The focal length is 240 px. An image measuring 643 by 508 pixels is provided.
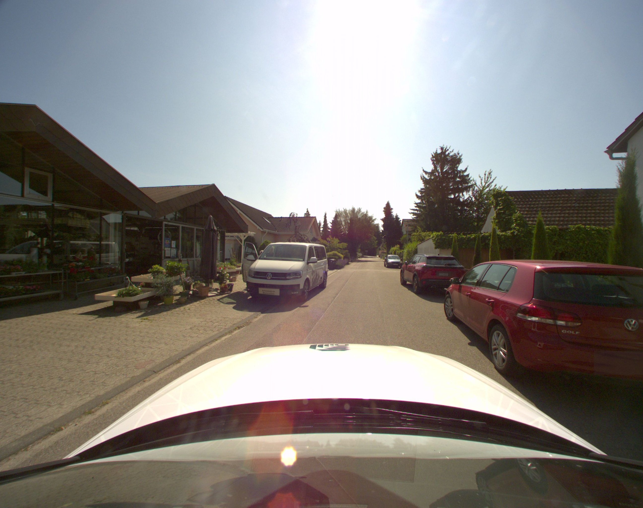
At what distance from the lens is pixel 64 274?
7.31m

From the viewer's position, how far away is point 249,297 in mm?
7643

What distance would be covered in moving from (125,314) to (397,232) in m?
48.9

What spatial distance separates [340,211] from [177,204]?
44.6m

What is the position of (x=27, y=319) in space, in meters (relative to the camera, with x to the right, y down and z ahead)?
(-5.99, 1.32, 4.84)

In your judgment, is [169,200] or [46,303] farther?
[169,200]

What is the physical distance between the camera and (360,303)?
22.7 ft

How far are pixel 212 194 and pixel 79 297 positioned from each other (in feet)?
21.1

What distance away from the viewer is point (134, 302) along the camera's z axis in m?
6.34

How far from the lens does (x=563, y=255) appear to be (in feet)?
10.7

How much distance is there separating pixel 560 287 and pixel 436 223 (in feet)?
122

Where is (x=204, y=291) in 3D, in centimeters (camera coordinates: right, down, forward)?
(-386, 122, 763)

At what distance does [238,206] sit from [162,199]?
19.7 meters

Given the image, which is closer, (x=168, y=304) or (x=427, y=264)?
(x=168, y=304)

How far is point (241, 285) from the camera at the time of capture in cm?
994

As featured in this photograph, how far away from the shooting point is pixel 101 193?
8.16 meters

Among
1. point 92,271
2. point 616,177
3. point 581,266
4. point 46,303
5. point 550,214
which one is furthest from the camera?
point 550,214

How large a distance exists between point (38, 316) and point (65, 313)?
405mm

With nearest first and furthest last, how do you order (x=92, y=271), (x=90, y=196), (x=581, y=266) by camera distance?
(x=581, y=266), (x=92, y=271), (x=90, y=196)

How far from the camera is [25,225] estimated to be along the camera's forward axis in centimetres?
979

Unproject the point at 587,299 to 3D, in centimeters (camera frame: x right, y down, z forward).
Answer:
(272, 48, 250)

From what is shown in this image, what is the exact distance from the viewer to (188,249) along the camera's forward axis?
13.3 meters

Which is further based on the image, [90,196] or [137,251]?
[137,251]
